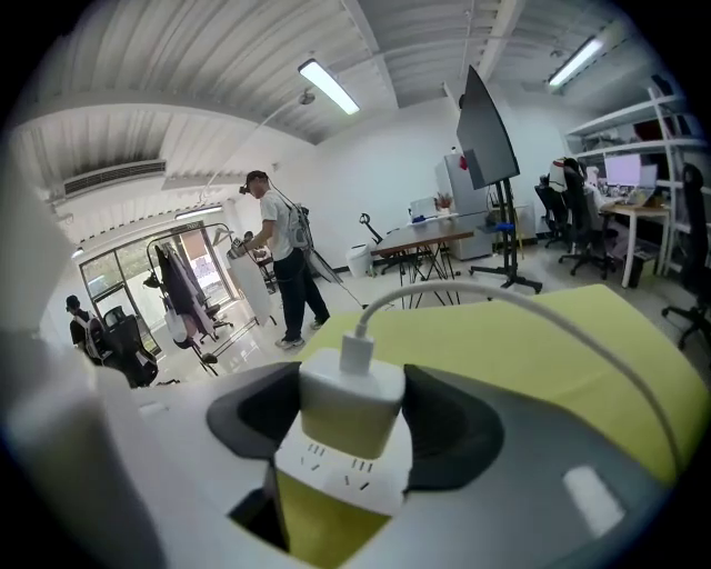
Say whether the surface at column 346, row 188 sits closer to the lens than the surface at column 276, row 321 does.
A) No B) Yes
A
Calculate the distance from the surface at column 294, row 141 to the surface at column 346, row 188.
A) 2.71 metres B) 1.28 metres
B
Tell me how far it is between the surface at column 373, row 136 and the surface at column 279, row 189.
A) 2.37 metres B) 4.81 metres C) 1.17 metres D) 9.74 metres
A
How far apart, point to point, are the surface at column 423, row 341 and the surface at column 350, row 159?
A) 6.03 metres B) 1.97 metres C) 10.55 metres D) 3.45 metres
D
Tell which is farther away: the surface at column 350, row 159 or the surface at column 279, row 189.
A) the surface at column 350, row 159 B) the surface at column 279, row 189
B
